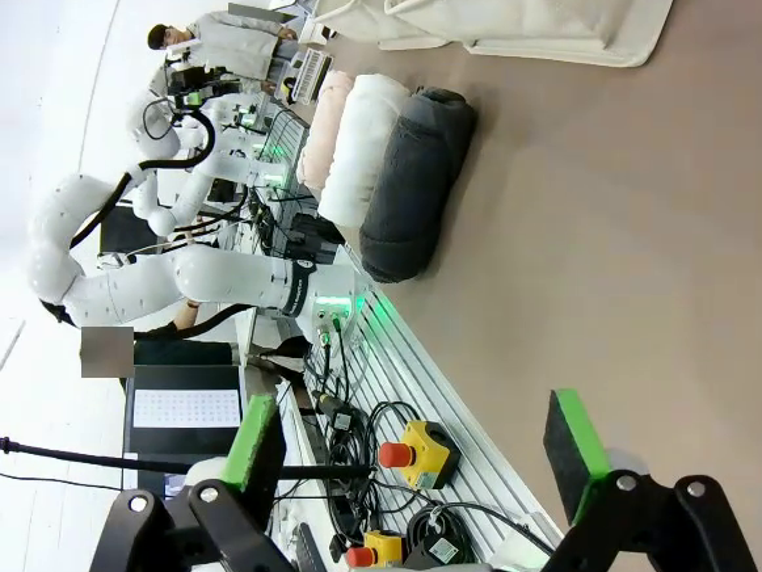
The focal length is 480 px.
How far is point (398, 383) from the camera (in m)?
0.835
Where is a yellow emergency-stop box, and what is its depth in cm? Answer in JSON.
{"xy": [420, 445], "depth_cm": 64.8}
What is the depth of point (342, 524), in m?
0.894
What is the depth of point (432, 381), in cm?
74.1
